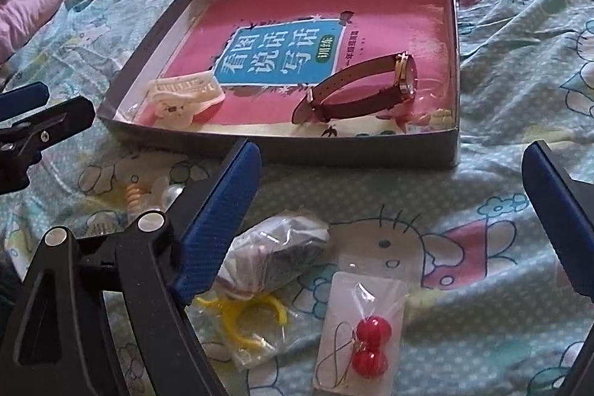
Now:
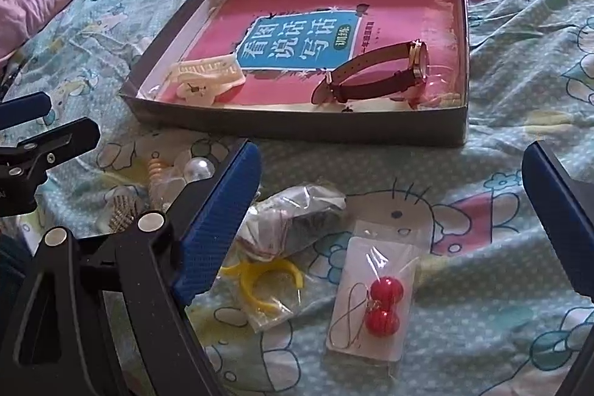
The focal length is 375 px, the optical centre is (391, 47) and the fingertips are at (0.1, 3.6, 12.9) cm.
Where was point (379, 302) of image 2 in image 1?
[366, 343]
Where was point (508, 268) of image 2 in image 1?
[504, 302]
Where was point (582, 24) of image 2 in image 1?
[581, 28]
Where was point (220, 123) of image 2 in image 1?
[199, 144]
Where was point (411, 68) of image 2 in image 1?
[397, 84]
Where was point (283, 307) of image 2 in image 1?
[267, 344]
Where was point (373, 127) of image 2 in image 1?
[357, 150]
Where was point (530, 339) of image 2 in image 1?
[528, 376]
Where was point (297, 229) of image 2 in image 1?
[278, 264]
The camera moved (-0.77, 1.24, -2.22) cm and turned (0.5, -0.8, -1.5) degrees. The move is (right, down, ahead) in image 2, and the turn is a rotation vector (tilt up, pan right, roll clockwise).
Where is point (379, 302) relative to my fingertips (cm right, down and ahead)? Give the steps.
In image 1: (366, 343)
Lens distortion: too large to triangulate
Depth by eye: about 15.6 cm
Right of the camera: about -0.6 cm
Down from the camera: about 12.8 cm
Offset = (right, down, depth) - fingertips = (-0.6, 12.8, 15.6) - (0.1, 3.6, 12.9) = (-0.7, 9.2, 2.7) cm
Between the fingers? no
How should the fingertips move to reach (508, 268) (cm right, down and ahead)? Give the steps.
In image 1: (504, 302)
Lens distortion: too large to triangulate
Depth by eye: about 17.2 cm
Right of the camera: about 6.4 cm
Down from the camera: about 12.1 cm
Offset = (right, down, depth) - fingertips = (6.4, 12.1, 17.2) - (0.1, 3.6, 12.9) = (6.3, 8.5, 4.3) cm
Between the fingers? no
